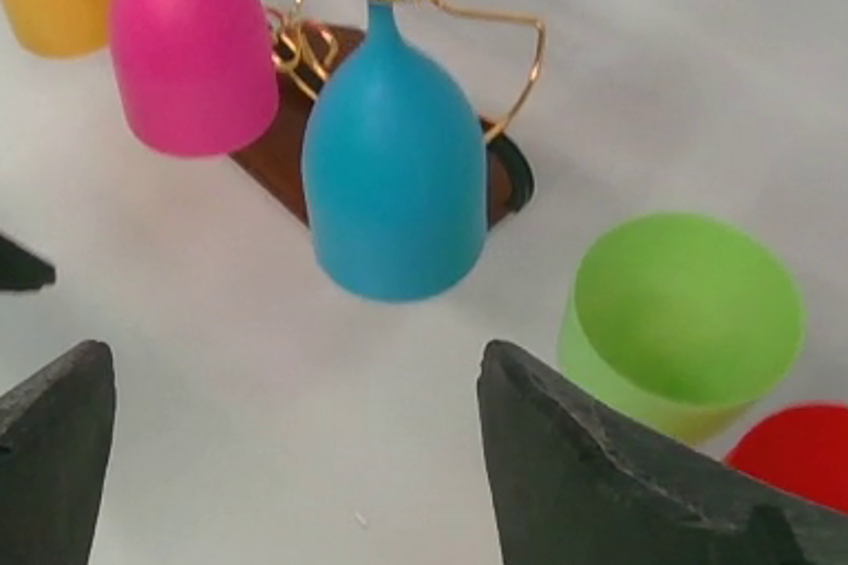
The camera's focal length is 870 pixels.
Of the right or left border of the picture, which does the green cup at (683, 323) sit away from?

Left.

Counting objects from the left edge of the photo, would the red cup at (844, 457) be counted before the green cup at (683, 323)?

No.

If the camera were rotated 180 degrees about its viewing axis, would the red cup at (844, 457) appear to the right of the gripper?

No.

